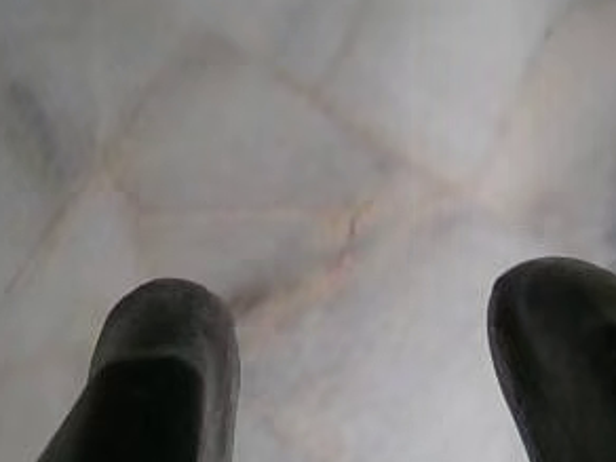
Input: For the log: distance between the surface at x=505, y=218 and the surface at x=58, y=283? Tell me briefly.
Output: Around 36.5 cm, point to point.
Input: What's the distance to the surface at x=589, y=277 from the camera position? Tell me briefly.
Output: Depth: 9.7 cm.
Input: Estimate how far from the lens the surface at x=505, y=218 is. Answer in a sentence.
Output: It's 71.3 cm away.
Input: Less than 40 cm between the lens and the surface at x=431, y=112? (Y/N)
Output: N
Input: Say the depth of the surface at x=58, y=283. Tell me briefly.
Output: About 64.2 cm from the camera.
Input: distance between the surface at x=431, y=112 and the surface at x=28, y=266? Answer in a sentence.
Output: I get 34.8 cm.
Input: I want to know how far the surface at x=28, y=266 is from the camera. Tell me briefly.
Output: Close to 64.1 cm.
